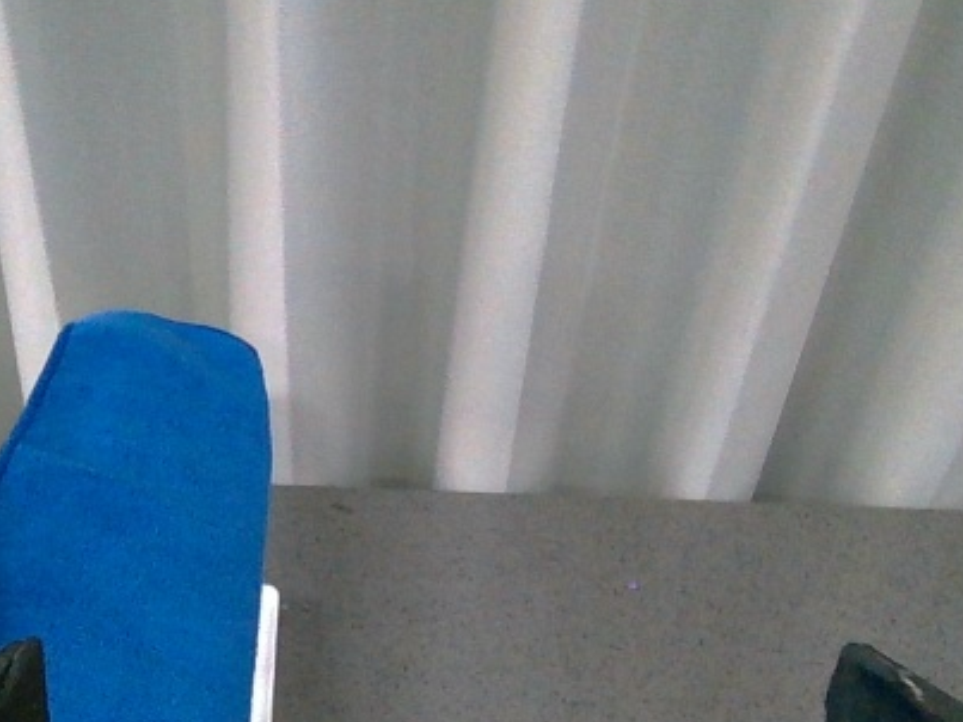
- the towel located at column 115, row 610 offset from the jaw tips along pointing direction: 6.9 inches
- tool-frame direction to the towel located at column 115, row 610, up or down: Down
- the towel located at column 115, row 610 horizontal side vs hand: Left
